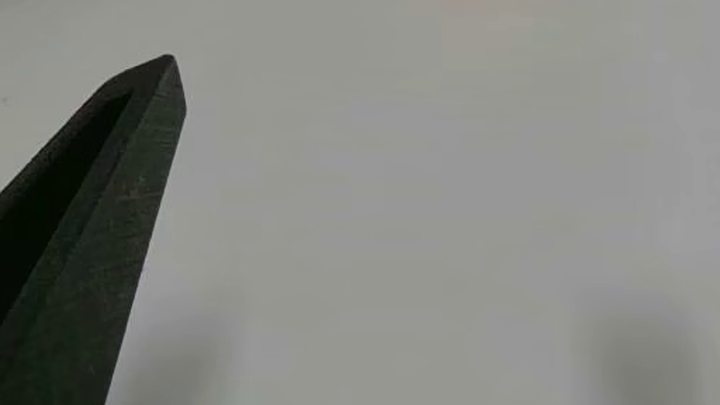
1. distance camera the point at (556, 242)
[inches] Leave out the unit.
9.8
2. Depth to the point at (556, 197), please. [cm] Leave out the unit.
25.9
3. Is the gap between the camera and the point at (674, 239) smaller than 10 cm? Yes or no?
no
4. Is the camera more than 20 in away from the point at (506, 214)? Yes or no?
no
